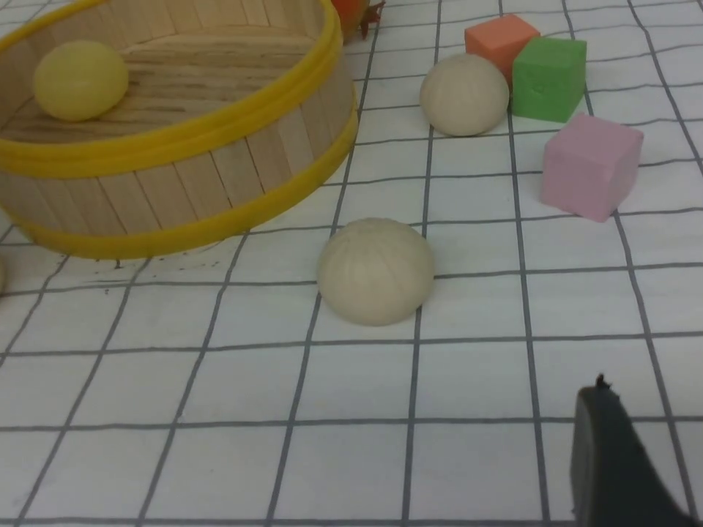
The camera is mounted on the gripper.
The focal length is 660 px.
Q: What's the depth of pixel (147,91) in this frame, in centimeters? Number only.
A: 44.7
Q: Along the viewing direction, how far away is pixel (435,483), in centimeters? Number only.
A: 23.0
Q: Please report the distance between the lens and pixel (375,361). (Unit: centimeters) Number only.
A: 27.6
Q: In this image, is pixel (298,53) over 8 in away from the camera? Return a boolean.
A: True
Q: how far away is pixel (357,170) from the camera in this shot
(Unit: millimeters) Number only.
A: 388
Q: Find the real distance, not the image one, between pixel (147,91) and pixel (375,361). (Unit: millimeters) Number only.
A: 269
